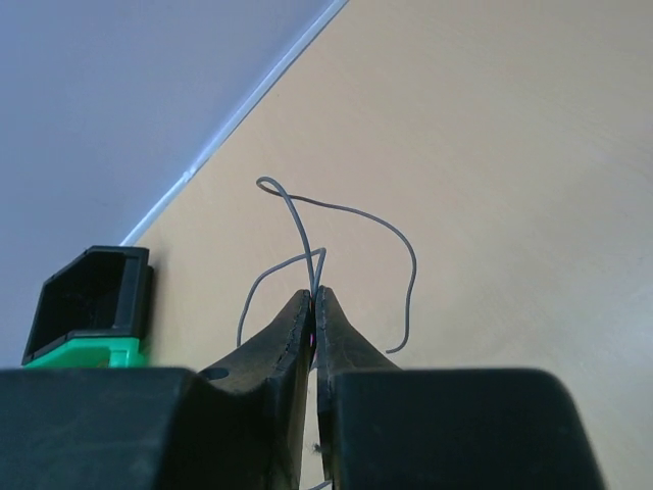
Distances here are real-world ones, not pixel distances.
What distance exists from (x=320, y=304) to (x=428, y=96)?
29.4 cm

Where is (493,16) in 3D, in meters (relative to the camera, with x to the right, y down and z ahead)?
(0.143, -0.199, 0.344)

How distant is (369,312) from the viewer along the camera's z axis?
1.043ft

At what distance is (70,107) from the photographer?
18.93 inches

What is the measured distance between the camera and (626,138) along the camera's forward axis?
0.25 meters

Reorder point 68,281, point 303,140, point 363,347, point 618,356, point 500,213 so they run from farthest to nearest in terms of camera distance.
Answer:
point 68,281 > point 303,140 > point 500,213 > point 618,356 > point 363,347

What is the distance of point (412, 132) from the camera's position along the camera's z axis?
35.4 centimetres

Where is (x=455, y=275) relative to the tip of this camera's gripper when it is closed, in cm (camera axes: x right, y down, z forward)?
(9.5, 0.0, 13.6)

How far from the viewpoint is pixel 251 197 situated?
46.6 cm

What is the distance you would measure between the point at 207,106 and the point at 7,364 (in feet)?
2.04

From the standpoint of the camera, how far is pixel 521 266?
0.26m

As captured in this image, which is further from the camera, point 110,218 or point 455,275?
point 110,218

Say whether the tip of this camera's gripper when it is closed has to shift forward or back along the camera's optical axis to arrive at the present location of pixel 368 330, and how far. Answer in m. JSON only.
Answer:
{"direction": "forward", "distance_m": 0.163}

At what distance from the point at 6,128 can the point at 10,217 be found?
139 mm

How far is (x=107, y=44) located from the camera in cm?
45.1

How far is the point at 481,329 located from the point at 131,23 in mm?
478

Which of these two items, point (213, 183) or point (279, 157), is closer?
point (279, 157)

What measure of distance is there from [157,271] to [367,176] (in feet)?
1.08

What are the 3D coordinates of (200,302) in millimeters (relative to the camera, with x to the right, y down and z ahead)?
(-145, 62, 457)

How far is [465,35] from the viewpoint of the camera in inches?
13.98

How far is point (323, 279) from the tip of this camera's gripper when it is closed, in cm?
20.9

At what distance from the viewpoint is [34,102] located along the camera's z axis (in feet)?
1.52

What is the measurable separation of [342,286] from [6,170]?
1.528ft

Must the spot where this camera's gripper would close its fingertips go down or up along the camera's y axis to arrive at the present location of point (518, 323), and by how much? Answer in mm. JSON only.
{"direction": "down", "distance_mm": 28}

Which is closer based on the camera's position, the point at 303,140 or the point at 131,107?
the point at 303,140

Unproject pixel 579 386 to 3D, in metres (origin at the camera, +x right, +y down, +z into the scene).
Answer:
(0.139, 0.077, 0.220)

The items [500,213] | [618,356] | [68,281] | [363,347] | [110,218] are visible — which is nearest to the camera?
[363,347]
